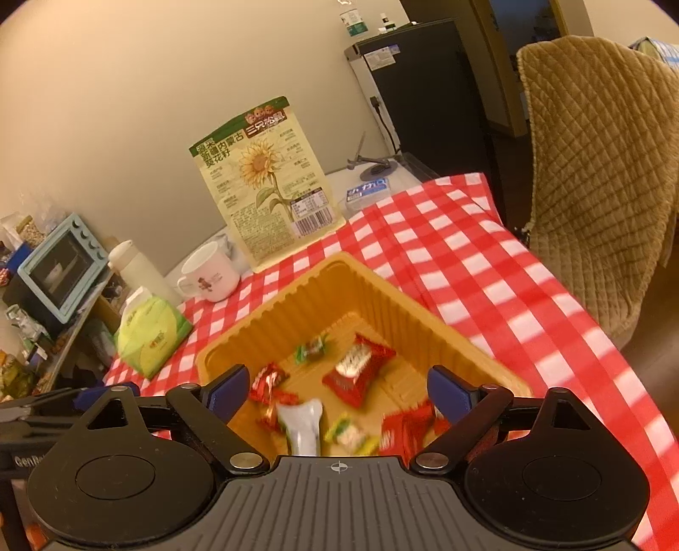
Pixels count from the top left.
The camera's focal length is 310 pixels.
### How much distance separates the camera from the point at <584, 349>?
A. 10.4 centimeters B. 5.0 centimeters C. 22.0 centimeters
C.

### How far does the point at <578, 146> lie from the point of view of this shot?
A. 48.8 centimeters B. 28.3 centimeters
A.

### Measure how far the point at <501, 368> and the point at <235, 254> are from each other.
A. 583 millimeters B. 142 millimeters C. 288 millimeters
A.

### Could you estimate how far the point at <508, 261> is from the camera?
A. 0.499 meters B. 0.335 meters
B.

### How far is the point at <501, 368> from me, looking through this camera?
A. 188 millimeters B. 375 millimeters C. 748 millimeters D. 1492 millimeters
A.

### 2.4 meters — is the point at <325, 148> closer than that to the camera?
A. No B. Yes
B.

